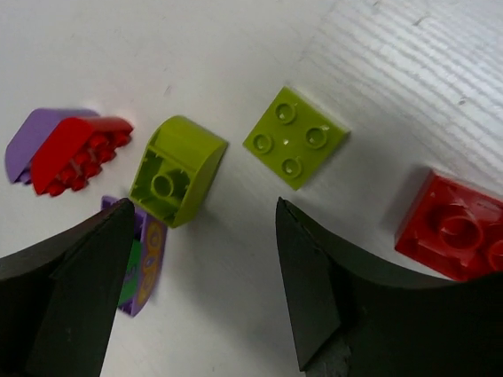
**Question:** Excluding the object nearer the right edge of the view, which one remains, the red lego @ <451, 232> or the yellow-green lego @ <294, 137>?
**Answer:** the yellow-green lego

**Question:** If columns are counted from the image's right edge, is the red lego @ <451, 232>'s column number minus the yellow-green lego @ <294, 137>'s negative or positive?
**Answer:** negative

